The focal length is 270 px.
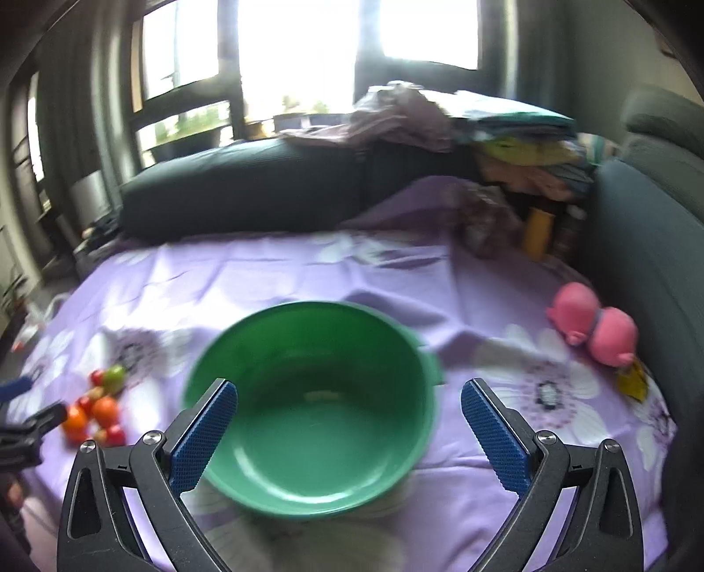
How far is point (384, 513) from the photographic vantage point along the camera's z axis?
0.179 m

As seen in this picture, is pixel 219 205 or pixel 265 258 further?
pixel 219 205

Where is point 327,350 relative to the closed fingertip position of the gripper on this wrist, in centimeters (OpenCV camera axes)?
(-2.6, 1.7, 16.4)

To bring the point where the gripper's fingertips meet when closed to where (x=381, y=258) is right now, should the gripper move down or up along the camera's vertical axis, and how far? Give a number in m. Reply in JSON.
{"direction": "up", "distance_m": 0.114}

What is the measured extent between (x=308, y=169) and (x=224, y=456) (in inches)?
22.60

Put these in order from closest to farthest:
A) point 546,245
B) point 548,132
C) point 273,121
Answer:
point 548,132
point 546,245
point 273,121

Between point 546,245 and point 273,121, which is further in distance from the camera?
point 273,121

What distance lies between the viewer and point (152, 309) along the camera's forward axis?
369 millimetres

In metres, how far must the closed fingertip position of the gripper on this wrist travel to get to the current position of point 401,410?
0.133

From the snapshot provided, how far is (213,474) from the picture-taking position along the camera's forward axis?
14.0 centimetres

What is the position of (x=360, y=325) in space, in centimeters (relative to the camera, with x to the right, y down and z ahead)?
(1.0, 2.3, 27.0)

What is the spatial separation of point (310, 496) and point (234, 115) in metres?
1.370

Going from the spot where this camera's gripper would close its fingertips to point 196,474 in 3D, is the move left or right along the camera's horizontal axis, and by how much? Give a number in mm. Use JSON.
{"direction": "left", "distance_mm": 52}

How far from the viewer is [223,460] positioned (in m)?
0.186

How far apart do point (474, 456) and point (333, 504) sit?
0.460 feet

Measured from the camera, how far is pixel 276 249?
527 millimetres

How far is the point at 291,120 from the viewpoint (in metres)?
1.107

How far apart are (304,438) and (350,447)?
0.045 meters

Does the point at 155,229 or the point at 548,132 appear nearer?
the point at 548,132

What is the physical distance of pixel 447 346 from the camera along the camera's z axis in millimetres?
308

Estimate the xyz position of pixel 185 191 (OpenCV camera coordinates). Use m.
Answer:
(-0.432, -0.289, 0.572)

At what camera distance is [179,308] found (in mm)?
370

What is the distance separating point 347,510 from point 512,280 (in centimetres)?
47.4

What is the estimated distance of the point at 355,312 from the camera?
268mm

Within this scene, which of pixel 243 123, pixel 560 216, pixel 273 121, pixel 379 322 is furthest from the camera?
pixel 273 121

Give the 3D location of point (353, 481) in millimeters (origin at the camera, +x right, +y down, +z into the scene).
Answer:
(3, 159, 204)

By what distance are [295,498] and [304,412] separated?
93 mm
